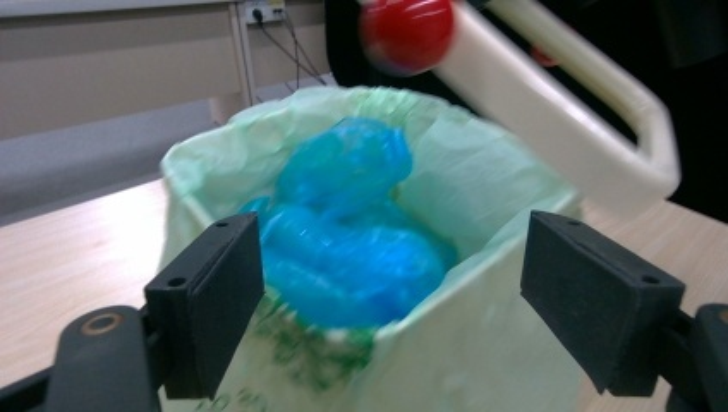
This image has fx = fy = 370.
Estimate how far from the lens the spot at [272, 42] is.
~1.52 metres

hey which is further back, the spot at [237, 86] or the spot at [141, 134]
the spot at [141, 134]

What is the distance between the camera and the spot at [253, 40]?
~1.48 metres

Is the spot at [146, 33] nearer the camera than the spot at [491, 273] is? Answer yes or no.
no

